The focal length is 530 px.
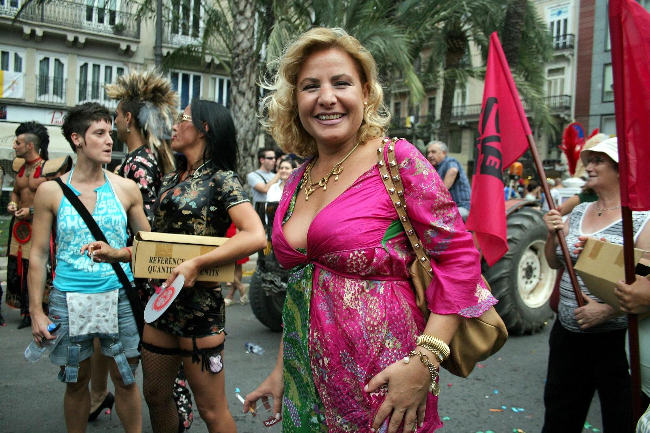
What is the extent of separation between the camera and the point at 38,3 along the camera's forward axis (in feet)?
35.6

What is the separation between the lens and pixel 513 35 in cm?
1288

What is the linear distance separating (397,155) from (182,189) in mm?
1360

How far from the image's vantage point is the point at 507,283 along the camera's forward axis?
17.8 feet

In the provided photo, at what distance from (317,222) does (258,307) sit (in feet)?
12.7

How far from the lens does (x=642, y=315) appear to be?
2.20 metres

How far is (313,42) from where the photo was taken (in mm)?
1802

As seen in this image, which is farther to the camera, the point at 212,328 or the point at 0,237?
the point at 0,237

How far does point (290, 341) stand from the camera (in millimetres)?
1892

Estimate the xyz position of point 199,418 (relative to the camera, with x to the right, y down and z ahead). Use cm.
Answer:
(-86, 138, 361)

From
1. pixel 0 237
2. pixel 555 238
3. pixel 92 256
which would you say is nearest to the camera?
pixel 92 256

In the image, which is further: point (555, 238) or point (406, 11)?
point (406, 11)

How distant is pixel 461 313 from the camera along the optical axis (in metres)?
1.50

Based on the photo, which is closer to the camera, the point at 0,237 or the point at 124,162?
the point at 124,162

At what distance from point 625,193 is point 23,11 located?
25.6 meters

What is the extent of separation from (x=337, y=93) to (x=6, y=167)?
19237 mm

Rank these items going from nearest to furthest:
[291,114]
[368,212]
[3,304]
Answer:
1. [368,212]
2. [291,114]
3. [3,304]

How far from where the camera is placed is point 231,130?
280cm

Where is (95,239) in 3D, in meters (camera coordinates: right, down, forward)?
(-1.22, 0.12, 2.81)

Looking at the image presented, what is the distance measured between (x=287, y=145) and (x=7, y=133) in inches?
830

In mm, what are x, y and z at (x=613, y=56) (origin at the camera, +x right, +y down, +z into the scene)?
(1110, -617, 2039)

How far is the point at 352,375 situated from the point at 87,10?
87.0 ft

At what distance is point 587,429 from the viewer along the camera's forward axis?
354 cm
